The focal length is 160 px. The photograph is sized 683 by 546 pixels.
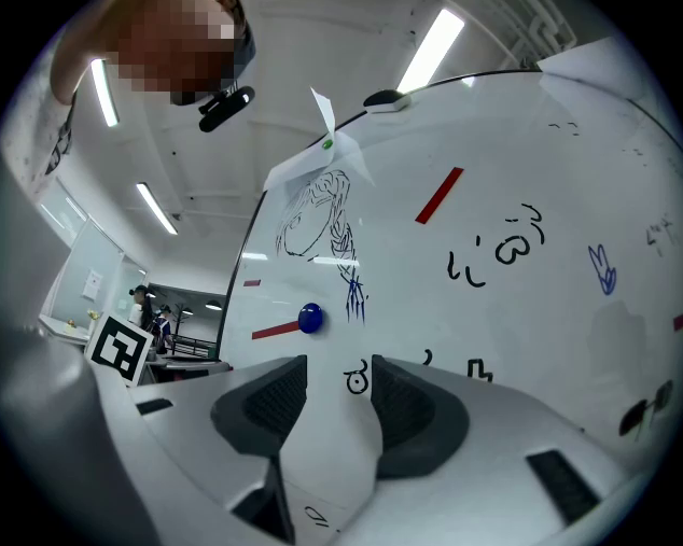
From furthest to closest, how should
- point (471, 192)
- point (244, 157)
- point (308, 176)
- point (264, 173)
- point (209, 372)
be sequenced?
point (264, 173), point (244, 157), point (308, 176), point (209, 372), point (471, 192)

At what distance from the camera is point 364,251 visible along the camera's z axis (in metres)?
0.15

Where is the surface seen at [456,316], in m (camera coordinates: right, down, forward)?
(0.075, 0.028, 0.092)

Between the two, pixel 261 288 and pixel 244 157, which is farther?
pixel 244 157

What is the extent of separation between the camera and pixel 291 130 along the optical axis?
5.820ft

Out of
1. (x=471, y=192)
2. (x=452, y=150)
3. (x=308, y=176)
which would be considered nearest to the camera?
(x=471, y=192)

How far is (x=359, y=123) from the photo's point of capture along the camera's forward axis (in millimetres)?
310

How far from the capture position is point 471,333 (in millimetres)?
82

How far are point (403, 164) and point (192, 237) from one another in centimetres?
436.8

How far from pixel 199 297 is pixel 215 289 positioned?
0.75 meters

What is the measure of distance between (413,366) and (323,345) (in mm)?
80

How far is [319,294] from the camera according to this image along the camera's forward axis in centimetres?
16.5

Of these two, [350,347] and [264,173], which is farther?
[264,173]

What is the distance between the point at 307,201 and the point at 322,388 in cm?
26.5

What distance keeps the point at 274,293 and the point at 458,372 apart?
0.21 meters

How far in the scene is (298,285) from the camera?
0.19m

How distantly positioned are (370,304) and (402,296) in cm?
2.7

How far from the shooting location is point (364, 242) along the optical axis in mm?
158

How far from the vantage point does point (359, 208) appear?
0.600 feet

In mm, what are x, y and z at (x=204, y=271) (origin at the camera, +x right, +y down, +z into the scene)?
(-3104, -30, 3034)

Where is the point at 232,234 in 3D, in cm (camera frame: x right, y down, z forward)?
(-241.0, -86.0, 314.5)

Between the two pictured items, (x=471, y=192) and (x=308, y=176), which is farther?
(x=308, y=176)

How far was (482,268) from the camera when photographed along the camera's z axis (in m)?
0.09
